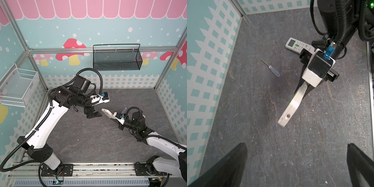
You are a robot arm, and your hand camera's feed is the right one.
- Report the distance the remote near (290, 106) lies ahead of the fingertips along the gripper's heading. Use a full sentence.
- Counting only the direction the gripper points, the remote near (290, 106) is ahead of the jaw tips by 9.3 cm.
